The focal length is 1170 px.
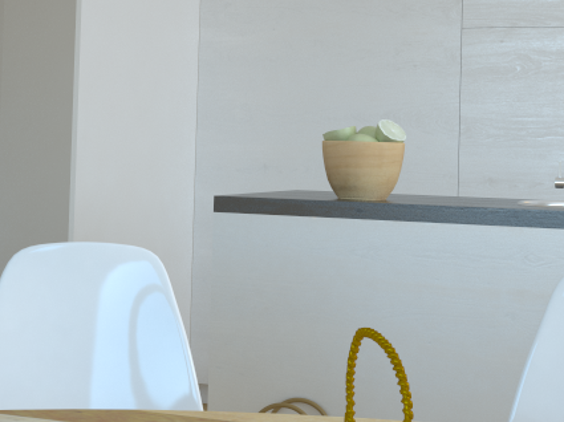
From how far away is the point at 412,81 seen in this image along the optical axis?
452 cm

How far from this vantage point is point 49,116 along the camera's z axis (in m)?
5.78

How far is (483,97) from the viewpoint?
14.5ft

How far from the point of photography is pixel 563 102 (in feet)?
14.2

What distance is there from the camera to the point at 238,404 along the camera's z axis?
9.41 ft

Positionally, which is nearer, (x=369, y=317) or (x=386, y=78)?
(x=369, y=317)

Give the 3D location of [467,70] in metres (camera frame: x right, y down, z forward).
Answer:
(0.71, -0.53, 4.45)

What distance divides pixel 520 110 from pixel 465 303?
1.88 m

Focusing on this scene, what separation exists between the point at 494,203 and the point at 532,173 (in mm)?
1583

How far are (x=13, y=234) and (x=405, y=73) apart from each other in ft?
7.70

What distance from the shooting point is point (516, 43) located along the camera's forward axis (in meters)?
4.38

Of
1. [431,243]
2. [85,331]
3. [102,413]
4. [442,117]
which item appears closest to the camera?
[102,413]

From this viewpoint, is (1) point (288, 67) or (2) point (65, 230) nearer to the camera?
(1) point (288, 67)

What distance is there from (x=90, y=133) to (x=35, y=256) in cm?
208

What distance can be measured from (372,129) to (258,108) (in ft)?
6.12

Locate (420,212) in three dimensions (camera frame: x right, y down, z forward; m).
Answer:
(0.32, 0.00, 2.69)

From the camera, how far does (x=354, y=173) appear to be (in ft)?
9.26

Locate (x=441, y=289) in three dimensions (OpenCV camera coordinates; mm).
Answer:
(361, 177, 2685)

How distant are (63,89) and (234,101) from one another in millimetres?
1318

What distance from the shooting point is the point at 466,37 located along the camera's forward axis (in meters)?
4.44

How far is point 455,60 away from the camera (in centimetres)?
446

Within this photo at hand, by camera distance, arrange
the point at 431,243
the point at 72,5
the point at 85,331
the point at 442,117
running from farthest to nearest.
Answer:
the point at 72,5
the point at 442,117
the point at 431,243
the point at 85,331
